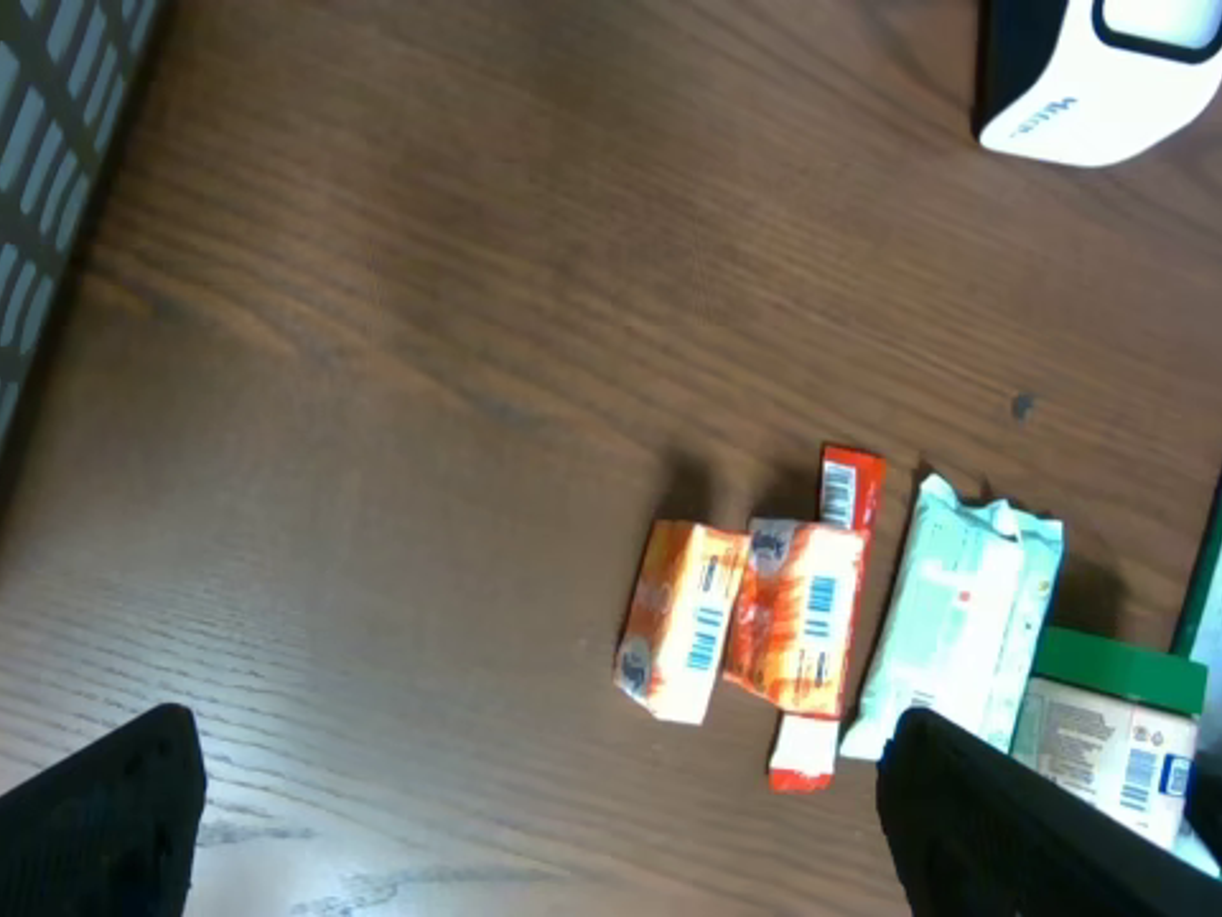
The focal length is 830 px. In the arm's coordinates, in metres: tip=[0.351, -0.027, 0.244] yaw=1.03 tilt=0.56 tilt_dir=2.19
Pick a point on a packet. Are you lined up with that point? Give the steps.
Packet: at (691, 574)
Going straight down, the gripper lands at: (382, 572)
Error right in the picture ≈ 0.111 m
Error up in the picture ≈ 0.002 m
Picture right, in the arm's axes = (cos(yaw), sin(yaw)) = (cos(1.03), sin(1.03)) = (0.515, 0.857)
Picture up, in the arm's axes = (-sin(yaw), cos(yaw)) = (-0.857, 0.515)
Move = error right * picture right + error up * picture up = 0.111 * (0.515, 0.857) + 0.002 * (-0.857, 0.515) = (0.055, 0.096) m
Target = tip + move = (0.351, -0.027) + (0.055, 0.096) = (0.406, 0.069) m
Length of the move = sqrt(0.055^2 + 0.096^2) = 0.111 m
Lined up (within 0.02 m)? 0.111 >= 0.02, so no
